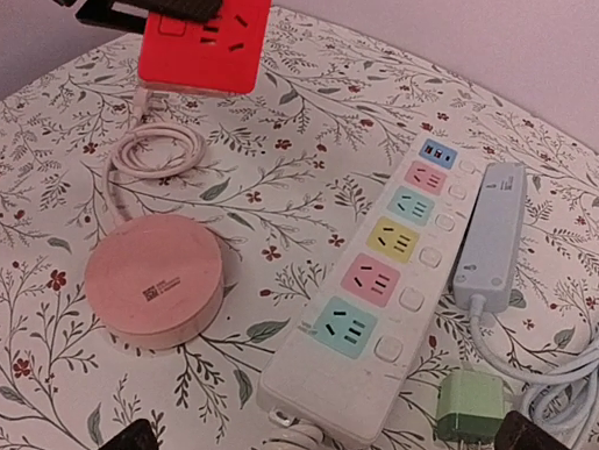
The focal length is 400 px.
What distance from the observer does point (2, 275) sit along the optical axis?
0.27 meters

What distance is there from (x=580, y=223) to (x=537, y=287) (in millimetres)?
131

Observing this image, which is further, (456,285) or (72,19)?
(72,19)

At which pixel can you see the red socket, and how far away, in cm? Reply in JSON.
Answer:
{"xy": [206, 35], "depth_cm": 17.4}

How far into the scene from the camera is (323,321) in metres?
0.24

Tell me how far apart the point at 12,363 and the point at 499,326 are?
0.38m

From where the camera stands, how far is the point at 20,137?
38.8 centimetres

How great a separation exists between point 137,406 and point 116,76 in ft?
1.41

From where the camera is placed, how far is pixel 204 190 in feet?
1.15

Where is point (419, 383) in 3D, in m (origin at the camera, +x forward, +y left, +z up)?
(0.250, -0.082, -0.109)

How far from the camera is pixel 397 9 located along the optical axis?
550 millimetres

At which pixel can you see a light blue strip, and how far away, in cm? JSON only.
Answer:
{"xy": [489, 235], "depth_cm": 29.7}

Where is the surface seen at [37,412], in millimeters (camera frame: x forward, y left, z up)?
(210, 182, -125)

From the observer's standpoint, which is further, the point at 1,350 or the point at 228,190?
the point at 228,190

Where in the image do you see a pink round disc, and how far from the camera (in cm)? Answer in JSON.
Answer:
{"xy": [155, 279], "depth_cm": 25.2}

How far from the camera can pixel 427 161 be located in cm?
35.6

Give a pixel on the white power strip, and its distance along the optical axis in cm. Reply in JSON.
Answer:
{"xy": [378, 278], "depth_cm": 26.9}

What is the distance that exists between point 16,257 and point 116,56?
1.187 feet

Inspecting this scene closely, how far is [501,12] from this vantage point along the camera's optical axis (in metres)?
0.45

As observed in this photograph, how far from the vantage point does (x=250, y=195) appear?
0.35 metres

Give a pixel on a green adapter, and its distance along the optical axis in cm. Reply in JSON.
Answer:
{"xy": [470, 406], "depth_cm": 21.4}

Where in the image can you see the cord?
[159,175]

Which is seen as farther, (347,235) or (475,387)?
(347,235)
